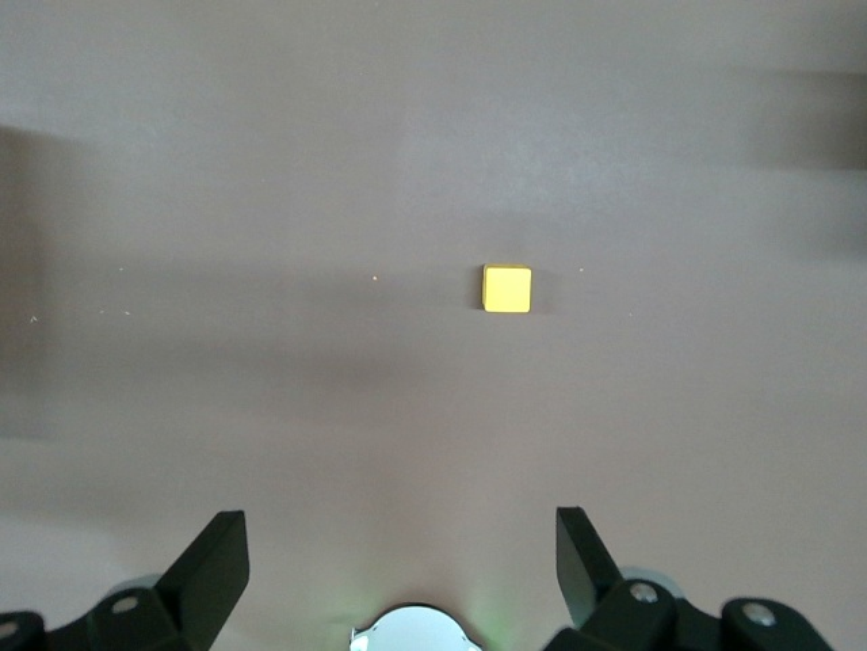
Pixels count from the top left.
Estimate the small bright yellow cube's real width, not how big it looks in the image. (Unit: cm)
5.2

